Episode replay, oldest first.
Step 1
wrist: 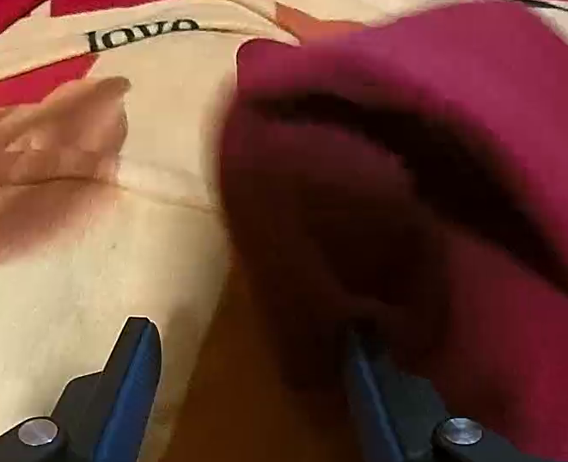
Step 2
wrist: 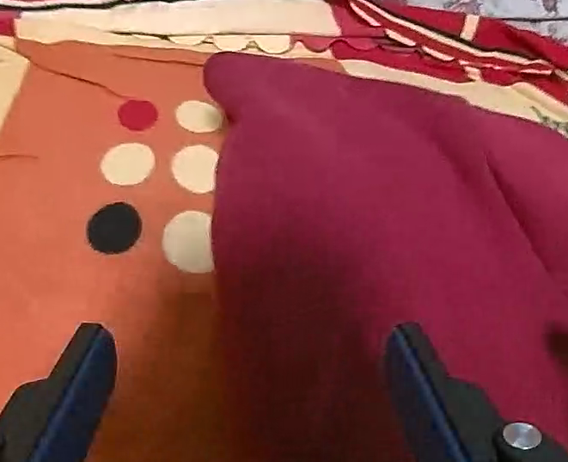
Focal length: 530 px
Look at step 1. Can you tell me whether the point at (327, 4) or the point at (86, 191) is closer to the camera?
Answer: the point at (86, 191)
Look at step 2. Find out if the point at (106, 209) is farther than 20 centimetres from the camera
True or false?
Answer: true
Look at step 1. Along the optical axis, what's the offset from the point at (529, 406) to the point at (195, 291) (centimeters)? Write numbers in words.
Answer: three centimetres
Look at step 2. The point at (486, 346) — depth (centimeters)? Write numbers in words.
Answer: eighteen centimetres
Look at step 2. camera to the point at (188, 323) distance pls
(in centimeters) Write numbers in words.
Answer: twenty-two centimetres
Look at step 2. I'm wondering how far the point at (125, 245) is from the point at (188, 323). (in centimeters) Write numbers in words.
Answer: five centimetres
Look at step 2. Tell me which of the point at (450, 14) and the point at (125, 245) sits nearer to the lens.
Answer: the point at (125, 245)
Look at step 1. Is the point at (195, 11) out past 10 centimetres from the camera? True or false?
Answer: true
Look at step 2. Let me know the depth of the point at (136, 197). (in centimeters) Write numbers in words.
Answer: twenty-six centimetres
